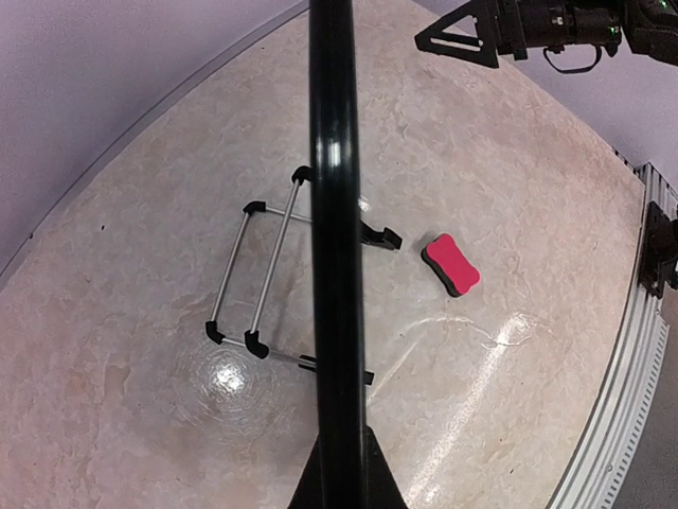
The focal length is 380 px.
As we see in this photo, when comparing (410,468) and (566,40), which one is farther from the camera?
(410,468)

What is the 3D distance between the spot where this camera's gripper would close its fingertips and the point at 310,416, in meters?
0.280

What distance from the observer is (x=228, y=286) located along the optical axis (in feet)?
1.238

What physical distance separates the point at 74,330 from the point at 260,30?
50.1 centimetres

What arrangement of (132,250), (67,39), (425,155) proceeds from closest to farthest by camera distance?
(67,39) → (132,250) → (425,155)

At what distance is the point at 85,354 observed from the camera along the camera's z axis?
32.4 cm

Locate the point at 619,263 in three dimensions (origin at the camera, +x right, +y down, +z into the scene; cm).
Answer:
(45.1, 1.4, 48.8)

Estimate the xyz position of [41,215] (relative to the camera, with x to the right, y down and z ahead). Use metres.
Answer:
(-0.379, -0.050, 0.368)

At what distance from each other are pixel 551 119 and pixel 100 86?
0.691 metres

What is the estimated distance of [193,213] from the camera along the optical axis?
0.396 meters

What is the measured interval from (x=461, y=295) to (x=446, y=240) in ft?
0.219

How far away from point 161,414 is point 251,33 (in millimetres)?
546

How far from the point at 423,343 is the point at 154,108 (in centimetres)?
45.4

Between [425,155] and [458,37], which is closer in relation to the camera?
[458,37]

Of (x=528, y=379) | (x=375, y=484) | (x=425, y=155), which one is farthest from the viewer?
(x=425, y=155)

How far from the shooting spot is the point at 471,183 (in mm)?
476

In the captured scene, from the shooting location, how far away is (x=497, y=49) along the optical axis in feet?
0.922

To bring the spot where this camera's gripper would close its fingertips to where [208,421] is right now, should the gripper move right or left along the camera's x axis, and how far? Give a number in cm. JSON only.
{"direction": "left", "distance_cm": 13.2}

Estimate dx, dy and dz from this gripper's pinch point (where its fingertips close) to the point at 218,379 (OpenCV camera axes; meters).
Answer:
(-0.122, 0.073, 0.252)

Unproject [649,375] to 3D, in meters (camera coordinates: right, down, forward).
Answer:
(0.496, 0.193, 0.432)

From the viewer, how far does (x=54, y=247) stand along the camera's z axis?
0.351 metres

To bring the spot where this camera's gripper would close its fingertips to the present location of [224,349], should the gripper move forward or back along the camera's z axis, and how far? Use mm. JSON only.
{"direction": "forward", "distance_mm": 262}

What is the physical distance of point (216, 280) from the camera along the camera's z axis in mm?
377

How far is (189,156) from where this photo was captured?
417 mm

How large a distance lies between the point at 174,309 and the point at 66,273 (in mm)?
144

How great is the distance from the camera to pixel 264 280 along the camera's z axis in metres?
0.386
